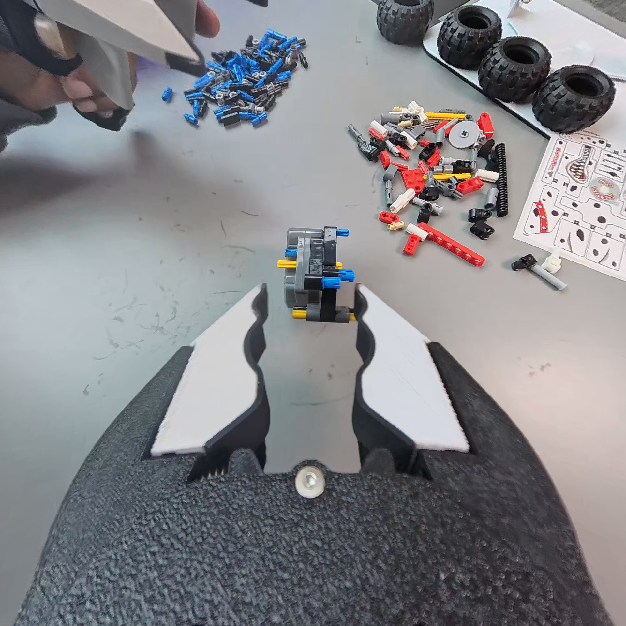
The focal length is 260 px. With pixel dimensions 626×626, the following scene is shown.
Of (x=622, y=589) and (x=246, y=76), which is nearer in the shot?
(x=622, y=589)

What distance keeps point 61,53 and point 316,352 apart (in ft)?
0.698

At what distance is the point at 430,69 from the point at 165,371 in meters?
0.364

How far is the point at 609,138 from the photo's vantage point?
0.755 ft

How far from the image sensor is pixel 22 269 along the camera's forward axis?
0.204m

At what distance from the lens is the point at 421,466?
6.1 centimetres

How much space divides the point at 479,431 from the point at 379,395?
0.025 meters

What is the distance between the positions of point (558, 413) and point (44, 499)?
0.320m

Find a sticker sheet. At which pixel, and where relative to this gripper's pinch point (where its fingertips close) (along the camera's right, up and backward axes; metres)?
[582, 203], offset (0.220, 0.075, -0.061)

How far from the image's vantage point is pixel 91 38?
12.6 cm

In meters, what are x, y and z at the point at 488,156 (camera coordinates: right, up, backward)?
(0.151, 0.135, -0.226)

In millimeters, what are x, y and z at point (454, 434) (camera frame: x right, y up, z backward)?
(35, -30, -64)

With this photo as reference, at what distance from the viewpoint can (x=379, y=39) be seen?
0.282 metres

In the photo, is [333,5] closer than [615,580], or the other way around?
[615,580]

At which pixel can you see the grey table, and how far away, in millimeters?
[135, 237], 212 millimeters

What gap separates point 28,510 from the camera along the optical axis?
6.10 inches

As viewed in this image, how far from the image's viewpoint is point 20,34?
0.416ft

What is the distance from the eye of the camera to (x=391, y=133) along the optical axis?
23.6cm

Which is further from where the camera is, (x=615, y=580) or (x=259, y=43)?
(x=259, y=43)
